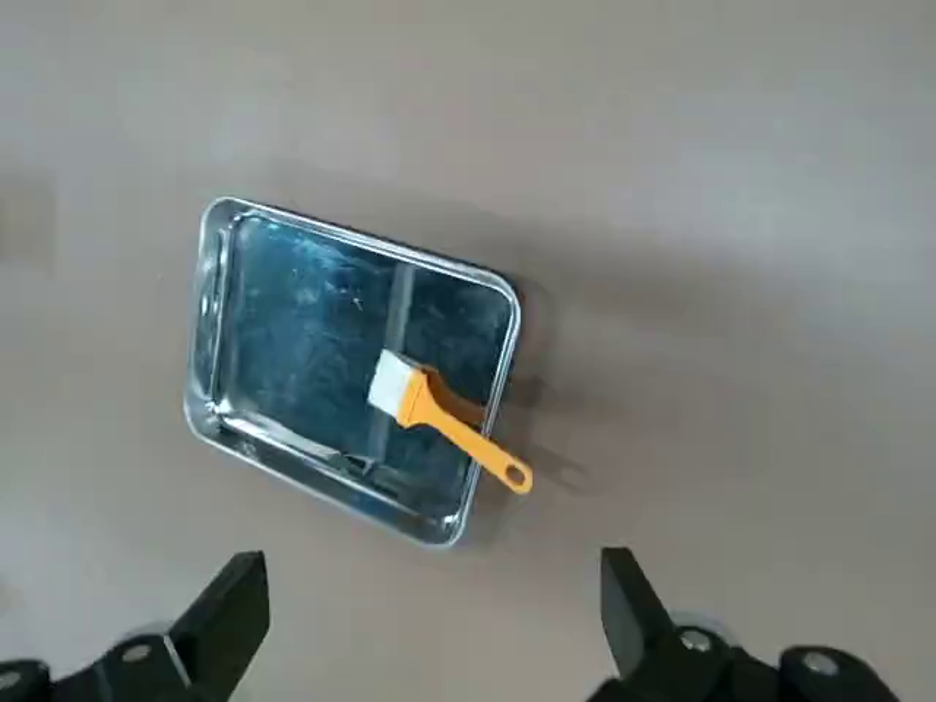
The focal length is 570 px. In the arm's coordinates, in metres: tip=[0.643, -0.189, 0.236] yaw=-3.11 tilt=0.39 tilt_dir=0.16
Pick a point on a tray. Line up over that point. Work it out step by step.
Tray: at (303, 299)
Going straight down, the gripper lands at: (592, 382)
Gap right in the picture ≈ -0.223 m
Gap up in the picture ≈ 0.050 m
Picture right, in the arm's axes = (cos(yaw), sin(yaw)) = (cos(-3.11), sin(-3.11)) = (-1.000, -0.032)
Picture up, in the arm's axes = (-sin(yaw), cos(yaw)) = (0.032, -1.000)
Move = gap right × picture right + gap up × picture up = -0.223 × (-1.000, -0.032) + 0.050 × (0.032, -1.000) = (0.225, -0.043) m
New position = tip + move = (0.643, -0.189) + (0.225, -0.043) = (0.868, -0.232) m
Length of the move = √(0.225² + (-0.043)²) = 0.229 m
Lined up to begin with (within 0.02 m)? 0.229 ≥ 0.02, so no
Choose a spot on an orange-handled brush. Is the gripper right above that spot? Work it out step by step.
Orange-handled brush: at (401, 394)
Going straight down, the gripper lands at: (592, 382)
Gap right in the picture ≈ -0.135 m
Gap up in the picture ≈ -0.017 m
Picture right, in the arm's axes = (cos(yaw), sin(yaw)) = (cos(-3.11), sin(-3.11)) = (-1.000, -0.032)
Picture up, in the arm's axes = (-sin(yaw), cos(yaw)) = (0.032, -1.000)
Move = gap right × picture right + gap up × picture up = -0.135 × (-1.000, -0.032) + (-0.017) × (0.032, -1.000) = (0.134, 0.021) m
New position = tip + move = (0.643, -0.189) + (0.134, 0.021) = (0.777, -0.168) m
Length of the move = √(0.134² + 0.021²) = 0.136 m
Lined up (within 0.02 m)? 0.136 ≥ 0.02, so no
